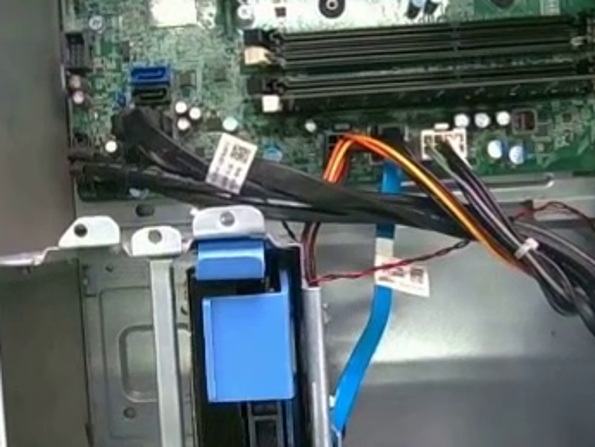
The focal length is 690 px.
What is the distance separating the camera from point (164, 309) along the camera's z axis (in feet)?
0.553

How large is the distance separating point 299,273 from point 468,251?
0.556 ft

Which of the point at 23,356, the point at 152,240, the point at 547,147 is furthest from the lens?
the point at 547,147

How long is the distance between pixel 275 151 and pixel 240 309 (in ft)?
0.482

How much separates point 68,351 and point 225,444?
0.458 ft

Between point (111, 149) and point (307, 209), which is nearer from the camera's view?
point (307, 209)

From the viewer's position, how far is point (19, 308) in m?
0.228

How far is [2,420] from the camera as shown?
15.6 centimetres

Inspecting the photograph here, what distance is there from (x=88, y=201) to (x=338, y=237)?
0.384ft

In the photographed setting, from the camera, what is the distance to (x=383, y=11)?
30.9cm

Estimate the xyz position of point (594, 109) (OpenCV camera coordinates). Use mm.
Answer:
(130, -50, 313)

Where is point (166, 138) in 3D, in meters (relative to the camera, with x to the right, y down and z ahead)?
(-0.047, -0.030, 0.246)

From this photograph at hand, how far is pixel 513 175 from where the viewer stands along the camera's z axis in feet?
1.047

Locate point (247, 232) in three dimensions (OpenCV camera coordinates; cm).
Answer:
(-1.2, 0.2, 16.6)

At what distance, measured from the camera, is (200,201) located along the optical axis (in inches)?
9.87

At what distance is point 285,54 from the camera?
299 mm

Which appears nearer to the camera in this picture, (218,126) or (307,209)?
(307,209)

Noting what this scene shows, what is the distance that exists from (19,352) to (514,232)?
18.0 cm

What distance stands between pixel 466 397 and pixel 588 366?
5.9cm

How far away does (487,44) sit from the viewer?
304mm

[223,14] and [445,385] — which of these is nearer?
[223,14]

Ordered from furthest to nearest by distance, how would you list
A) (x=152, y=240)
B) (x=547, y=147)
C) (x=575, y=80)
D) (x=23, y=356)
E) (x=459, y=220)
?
1. (x=547, y=147)
2. (x=575, y=80)
3. (x=459, y=220)
4. (x=23, y=356)
5. (x=152, y=240)

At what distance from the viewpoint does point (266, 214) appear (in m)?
0.251
